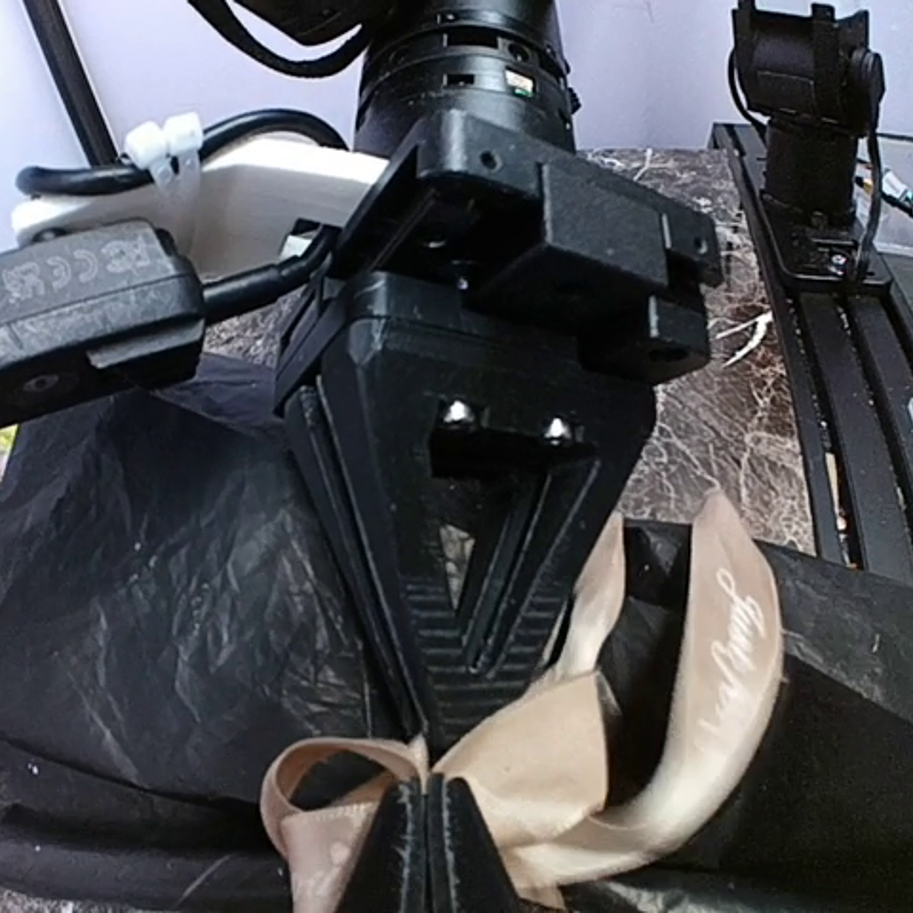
The distance from the camera to the ribbon is 102 mm.
Measured at the fingertips, my distance to the black plastic bag at <128, 628> is 95 mm.
Measured left/right from the fingertips, the ribbon sits 18 mm right.
